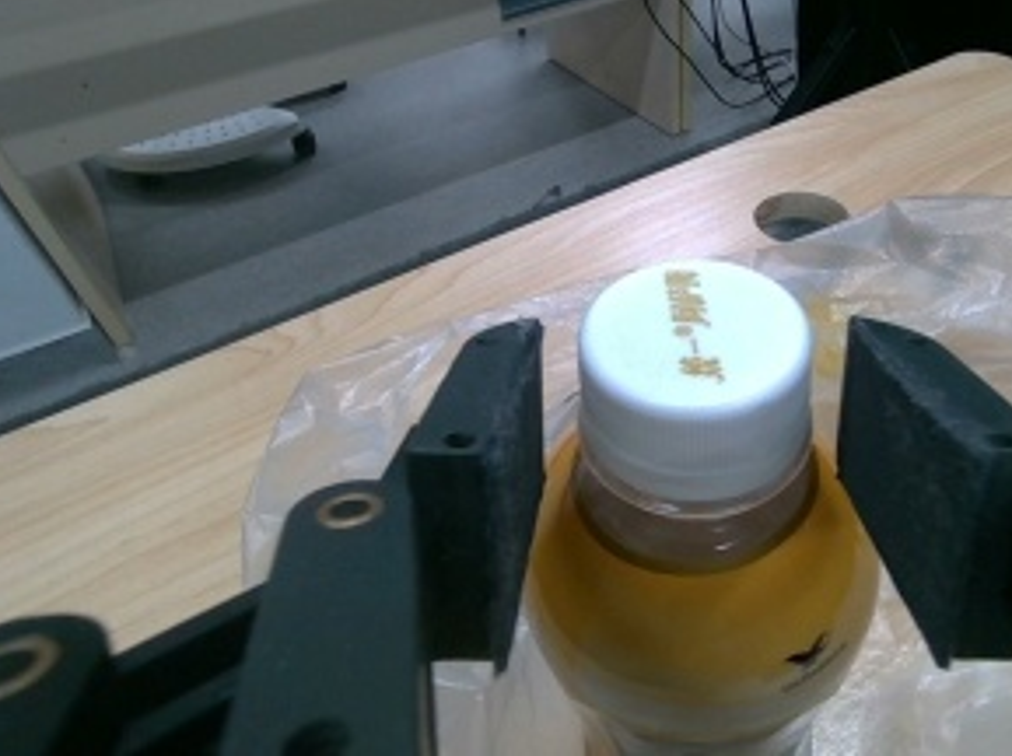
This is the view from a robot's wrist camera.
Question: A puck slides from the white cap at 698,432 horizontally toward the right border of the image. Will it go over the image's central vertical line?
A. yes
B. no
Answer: B.

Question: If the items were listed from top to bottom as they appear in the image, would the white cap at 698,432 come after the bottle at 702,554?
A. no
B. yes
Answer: A.

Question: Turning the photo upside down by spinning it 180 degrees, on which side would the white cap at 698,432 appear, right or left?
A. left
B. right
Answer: A.

